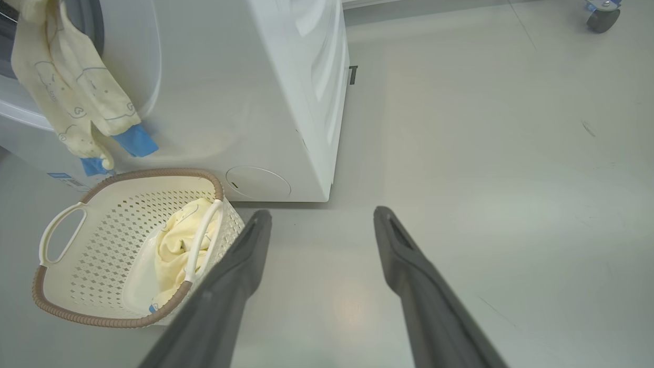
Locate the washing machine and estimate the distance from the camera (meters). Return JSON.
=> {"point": [251, 99], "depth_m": 0.269}
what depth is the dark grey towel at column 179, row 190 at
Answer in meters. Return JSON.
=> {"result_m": null}
